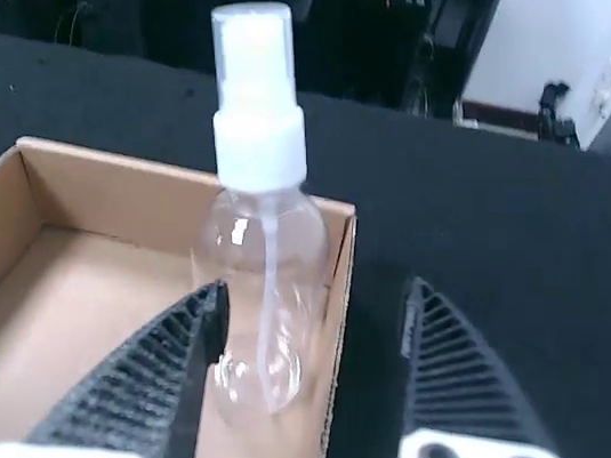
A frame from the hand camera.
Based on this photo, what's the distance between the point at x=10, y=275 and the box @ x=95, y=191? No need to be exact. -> 0.05 meters
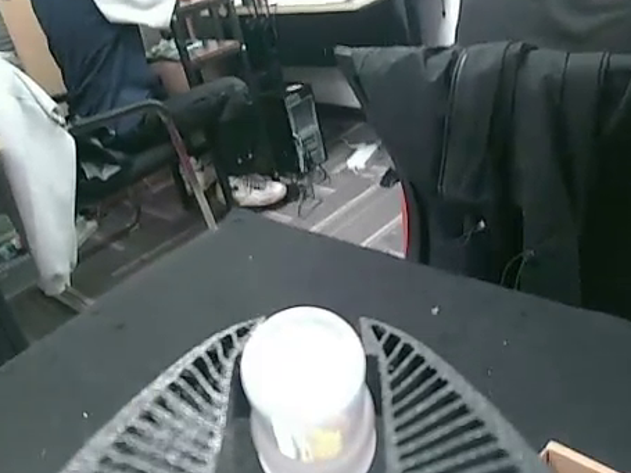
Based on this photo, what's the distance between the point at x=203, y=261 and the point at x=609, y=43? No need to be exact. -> 0.48 meters
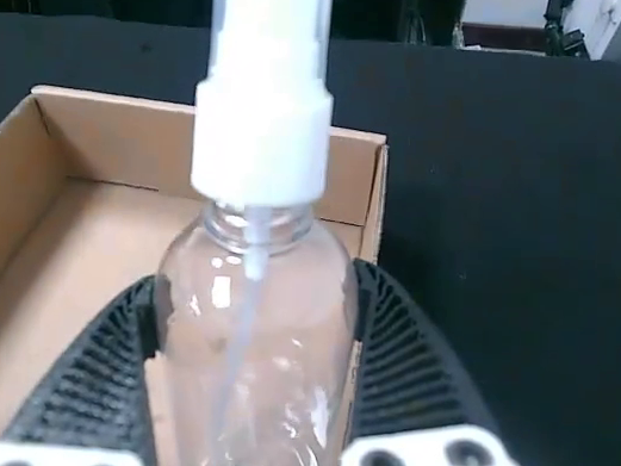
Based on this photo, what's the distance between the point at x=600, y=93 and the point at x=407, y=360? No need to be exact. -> 0.26 meters
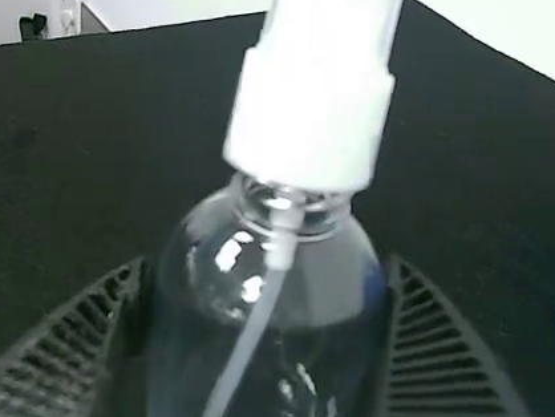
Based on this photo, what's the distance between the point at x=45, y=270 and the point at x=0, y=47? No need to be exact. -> 0.18 meters
